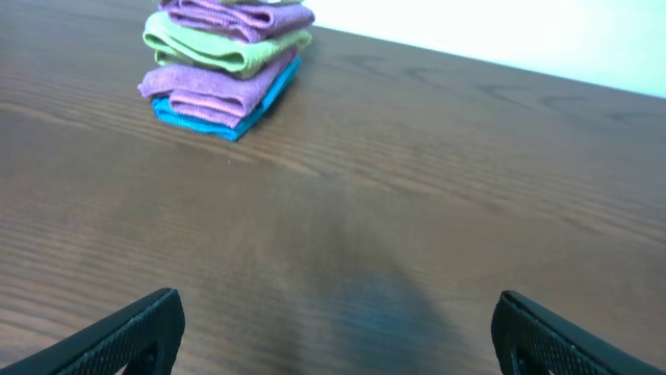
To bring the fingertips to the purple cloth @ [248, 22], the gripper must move 8.0 centimeters to the left, 7.3 centimeters up and 26.9 centimeters forward.
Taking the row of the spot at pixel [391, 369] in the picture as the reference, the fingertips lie above it.
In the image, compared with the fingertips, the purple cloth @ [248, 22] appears higher.
